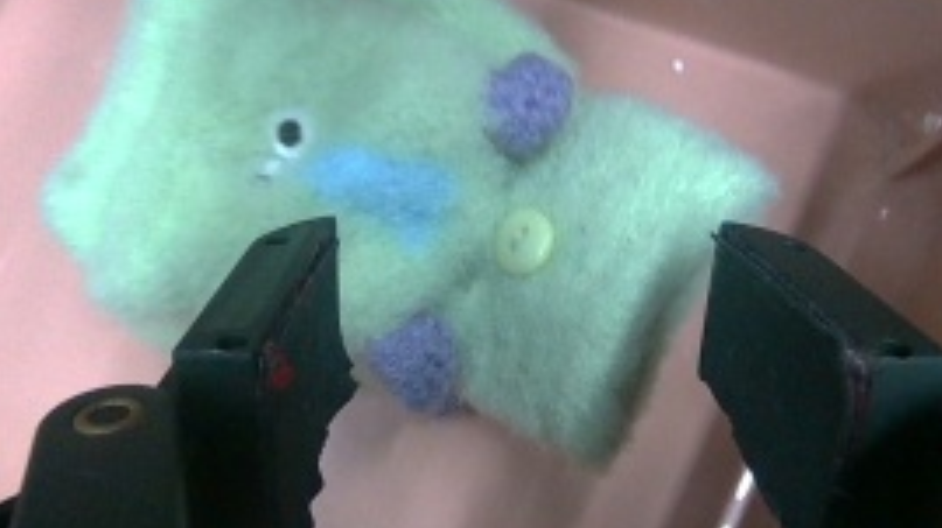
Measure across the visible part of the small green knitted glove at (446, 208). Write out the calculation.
Physical size ≈ 10.6 cm
Edges: (116, 66), (685, 311)
Size in the image = √((685 - 116)² + (311 - 66)²) = 620 px
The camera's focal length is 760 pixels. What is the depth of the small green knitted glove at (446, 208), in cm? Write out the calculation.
Distance from the camera = focal length × physical size / size in the image = 760 × 10.6 / 620 = 13.0 cm
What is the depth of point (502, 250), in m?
0.121
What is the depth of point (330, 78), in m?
0.126
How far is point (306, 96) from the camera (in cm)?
12.6
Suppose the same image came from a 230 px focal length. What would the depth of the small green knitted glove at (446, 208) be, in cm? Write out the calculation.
Distance from the camera = focal length × physical size / size in the image = 230 × 10.6 / 620 = 3.9 cm
